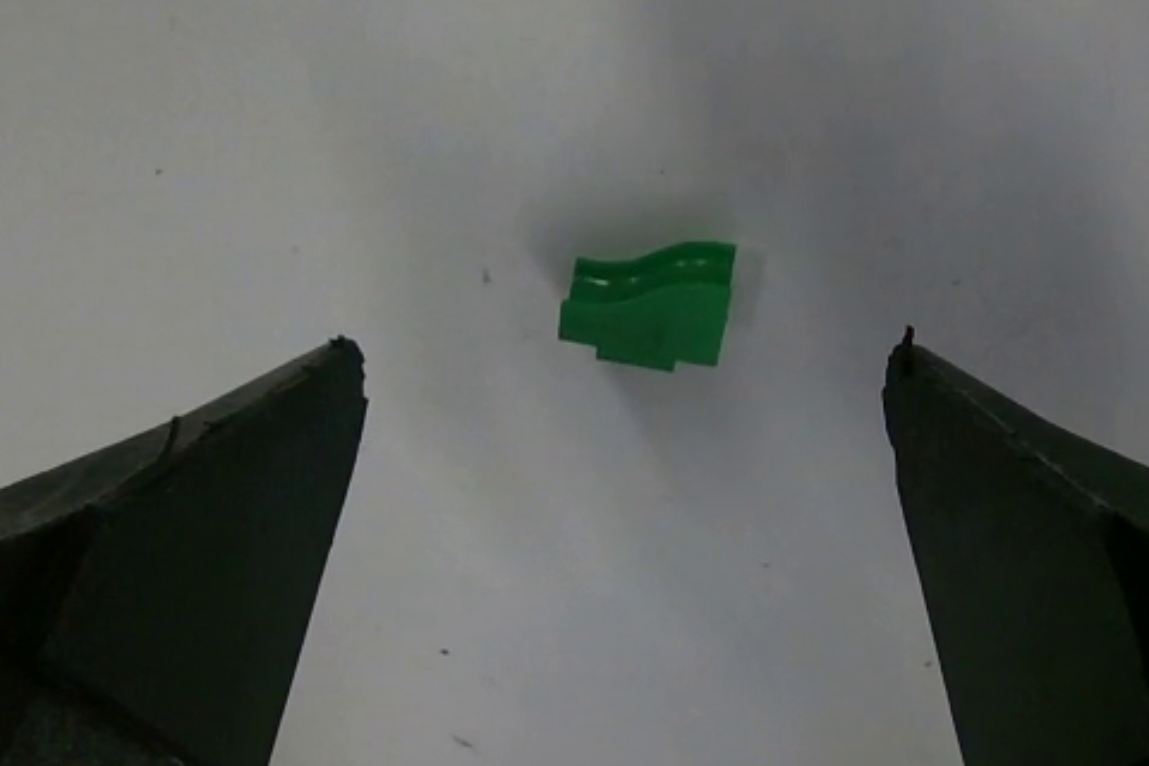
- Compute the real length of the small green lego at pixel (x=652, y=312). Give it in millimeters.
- About 31 millimeters.
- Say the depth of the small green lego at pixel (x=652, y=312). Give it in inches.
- 7.0 inches.
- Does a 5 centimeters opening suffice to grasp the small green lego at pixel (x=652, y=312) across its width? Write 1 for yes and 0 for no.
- 1
